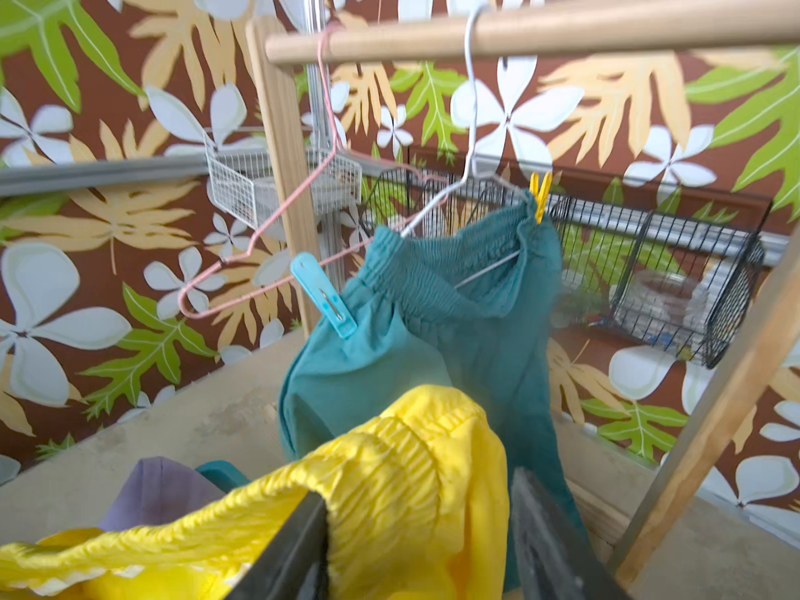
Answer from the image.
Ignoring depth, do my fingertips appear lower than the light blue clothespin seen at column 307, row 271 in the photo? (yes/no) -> Yes
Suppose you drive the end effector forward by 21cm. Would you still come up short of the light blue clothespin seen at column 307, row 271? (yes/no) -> No
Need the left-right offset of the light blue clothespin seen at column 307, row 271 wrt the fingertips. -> Left: 7.0cm
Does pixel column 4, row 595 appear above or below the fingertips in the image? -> Below
